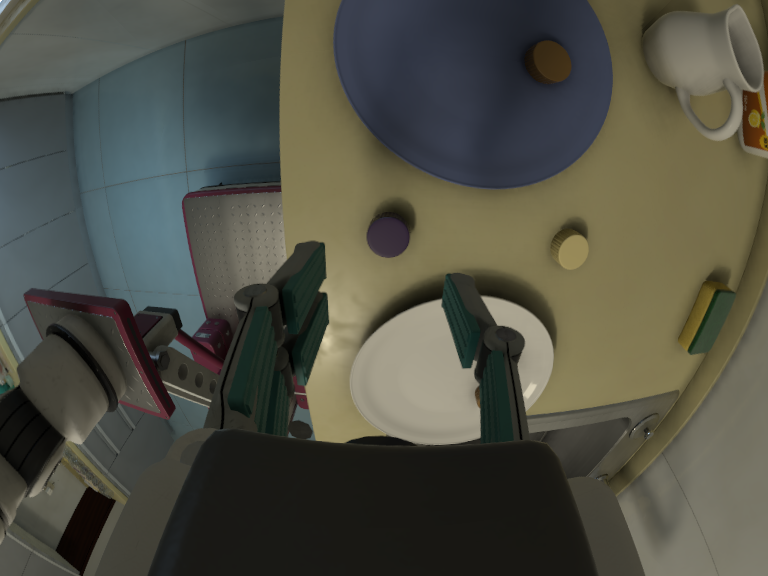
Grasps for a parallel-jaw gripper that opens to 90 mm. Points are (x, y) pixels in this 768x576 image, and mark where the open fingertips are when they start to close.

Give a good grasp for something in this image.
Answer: [[549, 271], [582, 220]]

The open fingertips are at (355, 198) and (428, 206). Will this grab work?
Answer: No

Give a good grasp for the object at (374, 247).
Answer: [[353, 231], [422, 234]]

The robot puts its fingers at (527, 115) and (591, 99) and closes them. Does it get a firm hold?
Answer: No

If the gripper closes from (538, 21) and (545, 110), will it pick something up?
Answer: Yes

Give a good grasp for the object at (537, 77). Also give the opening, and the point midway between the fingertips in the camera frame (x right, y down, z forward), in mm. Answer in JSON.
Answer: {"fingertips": [[526, 32], [560, 96]], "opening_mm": 53, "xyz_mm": [112, -156, 153]}

